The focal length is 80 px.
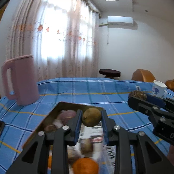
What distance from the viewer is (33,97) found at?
31.9cm

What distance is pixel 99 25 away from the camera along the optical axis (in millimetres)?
2166

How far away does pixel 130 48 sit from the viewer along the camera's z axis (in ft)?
6.752

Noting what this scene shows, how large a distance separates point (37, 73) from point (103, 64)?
6.975 ft

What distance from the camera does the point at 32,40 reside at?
711mm

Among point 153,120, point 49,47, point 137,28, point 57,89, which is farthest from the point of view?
point 137,28

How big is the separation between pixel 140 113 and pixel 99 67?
8.235 feet

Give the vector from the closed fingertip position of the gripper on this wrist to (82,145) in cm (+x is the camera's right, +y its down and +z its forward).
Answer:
(-1.7, 7.3, 0.4)

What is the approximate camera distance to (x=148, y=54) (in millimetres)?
1842

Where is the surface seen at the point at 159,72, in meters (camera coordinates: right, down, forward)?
(2.316, -0.512, 1.825)

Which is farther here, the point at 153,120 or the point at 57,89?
the point at 57,89

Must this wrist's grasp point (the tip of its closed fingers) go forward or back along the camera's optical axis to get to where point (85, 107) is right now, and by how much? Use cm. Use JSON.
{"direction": "forward", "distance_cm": 11.6}

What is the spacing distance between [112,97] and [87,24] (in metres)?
2.102

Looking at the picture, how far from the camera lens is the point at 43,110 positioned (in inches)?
10.66

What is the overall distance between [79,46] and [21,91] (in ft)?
5.228

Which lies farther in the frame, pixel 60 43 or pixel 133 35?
pixel 133 35

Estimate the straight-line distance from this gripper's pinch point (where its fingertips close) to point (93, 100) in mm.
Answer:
229

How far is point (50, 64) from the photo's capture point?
44.80 inches

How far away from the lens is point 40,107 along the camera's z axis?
0.285 m

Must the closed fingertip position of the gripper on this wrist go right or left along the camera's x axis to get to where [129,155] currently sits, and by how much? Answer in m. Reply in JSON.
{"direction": "right", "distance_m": 0.024}

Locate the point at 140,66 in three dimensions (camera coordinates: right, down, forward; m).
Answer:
(1.657, -0.675, 2.083)

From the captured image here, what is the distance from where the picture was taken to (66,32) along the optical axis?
1.186m

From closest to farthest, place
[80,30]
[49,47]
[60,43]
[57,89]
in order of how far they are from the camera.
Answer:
[57,89] → [49,47] → [60,43] → [80,30]

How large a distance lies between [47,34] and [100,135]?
1265mm

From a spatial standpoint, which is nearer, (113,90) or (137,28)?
(113,90)

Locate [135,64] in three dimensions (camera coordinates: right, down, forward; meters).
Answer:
(1.493, -0.708, 2.156)

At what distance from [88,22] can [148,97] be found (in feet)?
7.563
